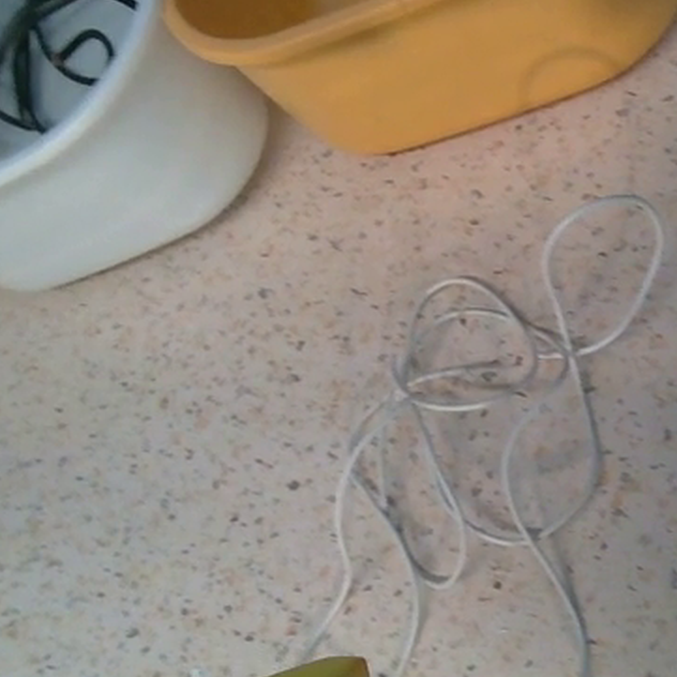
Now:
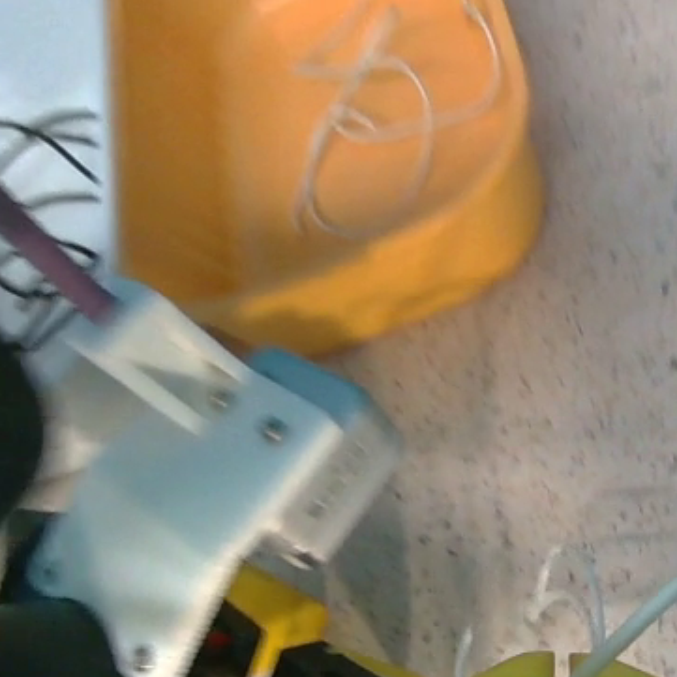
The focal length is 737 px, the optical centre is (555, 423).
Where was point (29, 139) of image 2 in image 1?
out of view
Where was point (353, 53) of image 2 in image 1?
out of view
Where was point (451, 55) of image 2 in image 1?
out of view
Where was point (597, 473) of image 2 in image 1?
out of view
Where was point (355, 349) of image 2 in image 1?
[434, 152]
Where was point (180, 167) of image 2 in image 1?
out of view
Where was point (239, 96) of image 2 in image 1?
out of view
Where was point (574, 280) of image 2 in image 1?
out of view
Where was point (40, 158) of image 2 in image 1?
out of view
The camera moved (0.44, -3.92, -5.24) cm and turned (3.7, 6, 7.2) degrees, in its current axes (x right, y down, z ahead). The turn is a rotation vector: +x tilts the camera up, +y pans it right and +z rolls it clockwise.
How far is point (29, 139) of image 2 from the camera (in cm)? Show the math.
Match in image 1: out of view, so can't triangulate
Depth by eye ≈ 39.4 cm
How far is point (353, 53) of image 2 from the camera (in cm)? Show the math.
Match in image 1: out of view, so can't triangulate
Depth by eye ≈ 35.7 cm
